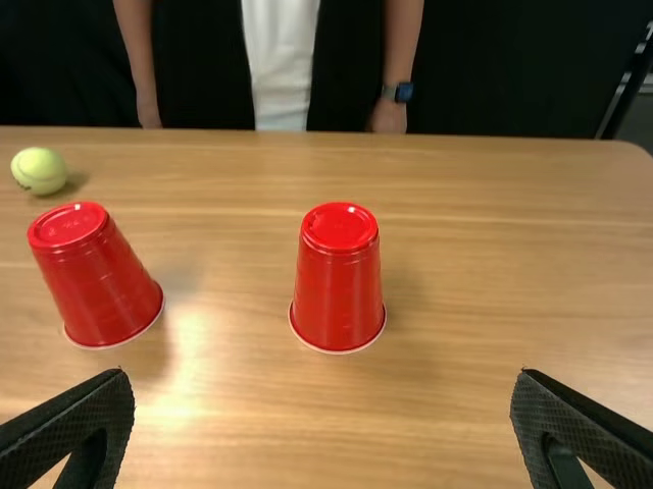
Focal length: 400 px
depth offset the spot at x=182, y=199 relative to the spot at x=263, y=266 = 99 mm
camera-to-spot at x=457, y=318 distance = 387 mm
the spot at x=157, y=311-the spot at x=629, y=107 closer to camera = The spot at x=157, y=311
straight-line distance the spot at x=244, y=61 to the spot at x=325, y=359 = 529 mm
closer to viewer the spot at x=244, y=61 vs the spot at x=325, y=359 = The spot at x=325, y=359
